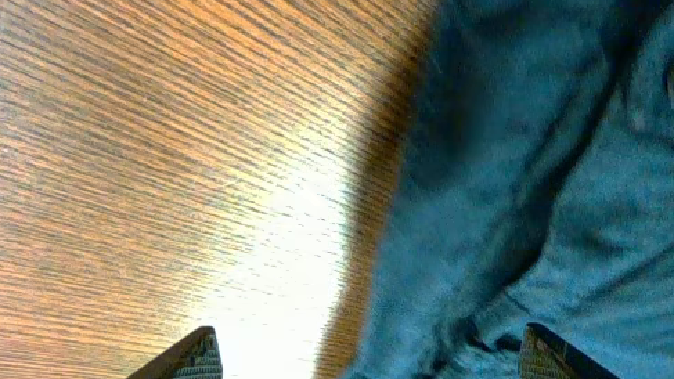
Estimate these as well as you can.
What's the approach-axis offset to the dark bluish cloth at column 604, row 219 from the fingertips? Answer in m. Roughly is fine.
The dark bluish cloth at column 604, row 219 is 0.05 m ahead.

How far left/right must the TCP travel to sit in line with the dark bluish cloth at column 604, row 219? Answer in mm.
Roughly 73 mm right for the dark bluish cloth at column 604, row 219.

